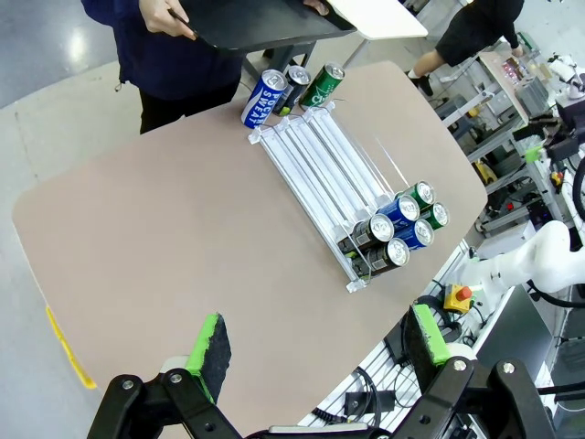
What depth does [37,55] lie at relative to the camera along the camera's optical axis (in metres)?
1.338

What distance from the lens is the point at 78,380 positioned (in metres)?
1.040

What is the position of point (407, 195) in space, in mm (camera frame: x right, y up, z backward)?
(219, 54, -603)

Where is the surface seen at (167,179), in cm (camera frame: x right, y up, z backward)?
(-22.2, 7.9, -56.2)

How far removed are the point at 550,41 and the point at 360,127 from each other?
399.2cm

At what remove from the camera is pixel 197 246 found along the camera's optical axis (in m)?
0.548

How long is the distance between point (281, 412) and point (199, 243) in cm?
32.5

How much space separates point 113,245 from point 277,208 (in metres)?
0.309

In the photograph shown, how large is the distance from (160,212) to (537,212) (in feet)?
8.218

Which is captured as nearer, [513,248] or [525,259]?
[525,259]

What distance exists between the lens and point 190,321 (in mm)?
502

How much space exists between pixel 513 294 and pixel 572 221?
1.394 m

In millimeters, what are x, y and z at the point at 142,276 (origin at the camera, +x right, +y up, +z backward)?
(-241, -85, -492)

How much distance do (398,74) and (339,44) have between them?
1719mm

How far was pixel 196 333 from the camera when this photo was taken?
49.9 cm

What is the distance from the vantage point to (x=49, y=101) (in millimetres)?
1317

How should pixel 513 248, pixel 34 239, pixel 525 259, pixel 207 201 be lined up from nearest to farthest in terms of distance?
pixel 34 239, pixel 207 201, pixel 525 259, pixel 513 248

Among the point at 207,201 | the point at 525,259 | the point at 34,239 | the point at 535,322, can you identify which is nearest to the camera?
the point at 34,239

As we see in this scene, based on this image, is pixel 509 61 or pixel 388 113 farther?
pixel 509 61

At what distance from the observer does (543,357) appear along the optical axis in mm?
1000

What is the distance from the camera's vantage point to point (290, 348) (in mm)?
556

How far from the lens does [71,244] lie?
45.6 cm

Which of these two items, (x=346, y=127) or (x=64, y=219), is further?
(x=346, y=127)
